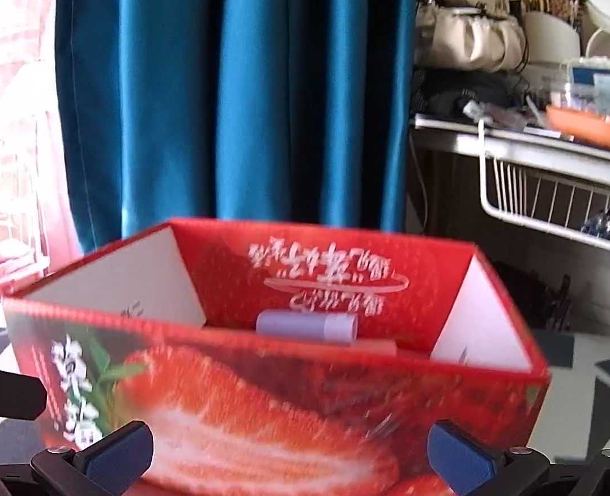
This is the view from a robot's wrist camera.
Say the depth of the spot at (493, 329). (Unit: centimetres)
~23.8 centimetres.
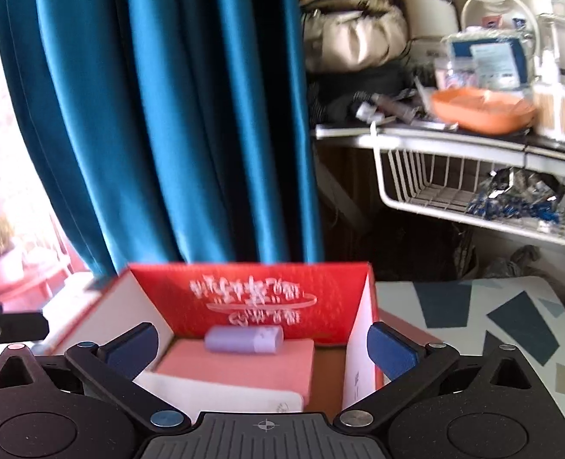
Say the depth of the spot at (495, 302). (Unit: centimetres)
~41.5 centimetres.
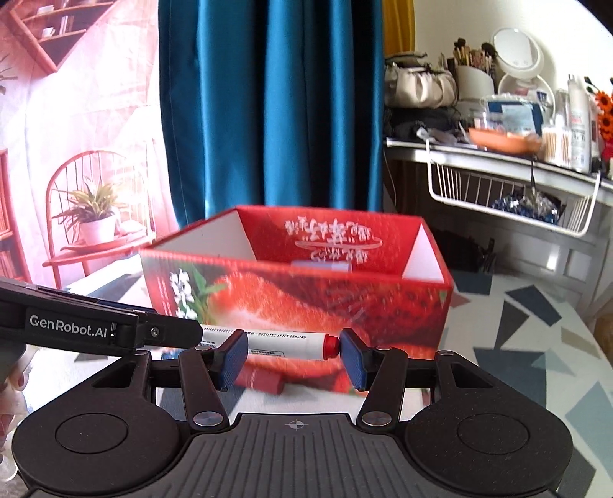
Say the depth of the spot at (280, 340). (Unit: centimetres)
~14.5 centimetres.
